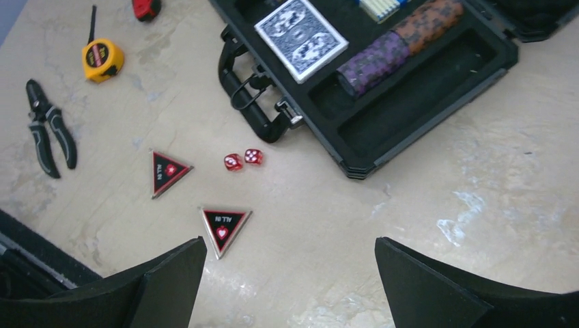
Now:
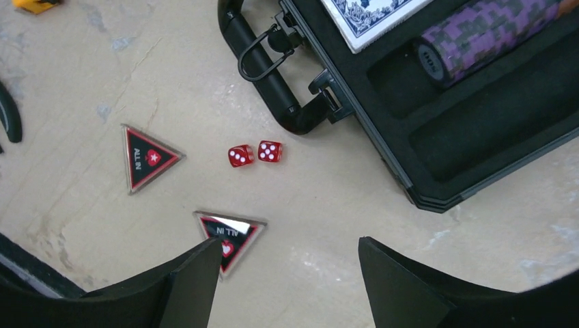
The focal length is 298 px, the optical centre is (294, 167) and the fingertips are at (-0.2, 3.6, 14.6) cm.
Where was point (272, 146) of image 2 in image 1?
[254, 152]
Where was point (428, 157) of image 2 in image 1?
[355, 145]
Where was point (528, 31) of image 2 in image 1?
[396, 62]
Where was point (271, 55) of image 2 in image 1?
[251, 93]
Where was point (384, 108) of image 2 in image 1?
[321, 115]
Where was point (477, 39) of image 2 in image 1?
[365, 67]
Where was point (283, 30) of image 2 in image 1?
[257, 75]
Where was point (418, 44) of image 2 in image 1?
[337, 75]
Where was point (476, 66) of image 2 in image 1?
[371, 84]
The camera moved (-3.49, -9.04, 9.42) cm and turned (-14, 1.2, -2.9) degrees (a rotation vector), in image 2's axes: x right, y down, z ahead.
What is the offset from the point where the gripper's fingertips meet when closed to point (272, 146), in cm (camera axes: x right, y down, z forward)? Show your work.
Match in image 1: (254, 152)
Lens distortion: small
Corrected for the turn = (254, 152) rotated by (14, -1.2, 2.9) degrees = (248, 74)
Shift in y = 74 - 146 = -72 px
Pixels from centre = 74 - 167 = -93 px
Depth = (focal length * move down - pixels from centre * move ahead) / shift = (298 * (-9.04) - (-93) * 9.42) / (-72) = (-2693.92 - (-876.06)) / (-72) = -1817.86 / (-72) = 25.2 cm
Right of the camera = (x - centre x) * depth / focal length = (272 - 294) * 25.2 / 298 = -1.9 cm
Down from the camera = (y - centre y) * depth / focal length = (146 - 167) * 25.2 / 298 = -1.8 cm
From the fingertips = (right, down, depth) - fingertips = (-1.9, -1.8, 25.2) - (-0.2, 3.6, 14.6) = (-1.7, -5.4, 10.6) cm
Between the fingers? no
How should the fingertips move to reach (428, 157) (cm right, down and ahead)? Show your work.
Match in image 1: (355, 145)
Lens distortion: small
Corrected for the turn = (355, 145) rotated by (14, -1.2, 2.9) degrees = (354, 72)
Shift in y = 72 - 157 = -85 px
Pixels from centre = 72 - 167 = -95 px
Depth = (focal length * move down - pixels from centre * move ahead) / shift = (298 * (-9.04) - (-95) * 9.42) / (-85) = (-2693.92 - (-894.9)) / (-85) = -1799.02 / (-85) = 21.2 cm
Right of the camera = (x - centre x) * depth / focal length = (428 - 294) * 21.2 / 298 = 9.5 cm
Down from the camera = (y - centre y) * depth / focal length = (157 - 167) * 21.2 / 298 = -0.7 cm
From the fingertips = (right, down, depth) - fingertips = (9.5, -0.7, 21.2) - (-0.2, 3.6, 14.6) = (9.7, -4.3, 6.6) cm
Between the fingers? no
